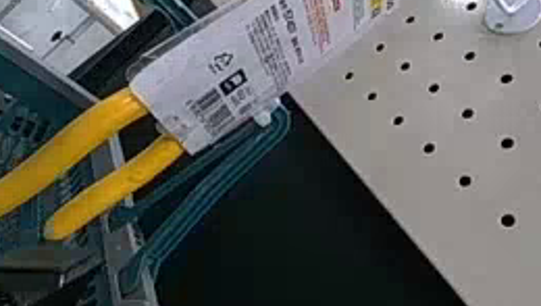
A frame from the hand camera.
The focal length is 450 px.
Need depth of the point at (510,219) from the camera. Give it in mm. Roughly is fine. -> roughly 211 mm
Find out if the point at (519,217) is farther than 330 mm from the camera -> nope
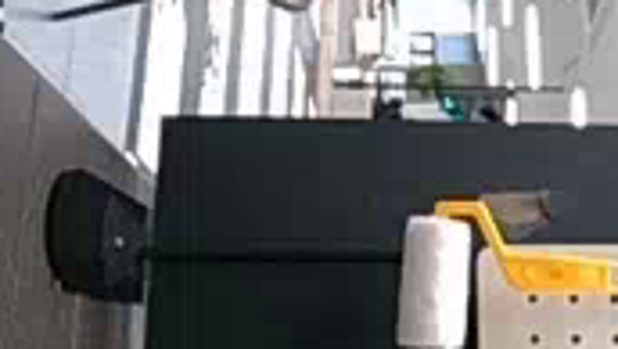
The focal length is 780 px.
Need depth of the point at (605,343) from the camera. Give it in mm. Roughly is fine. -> roughly 565 mm
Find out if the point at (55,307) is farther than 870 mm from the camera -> nope
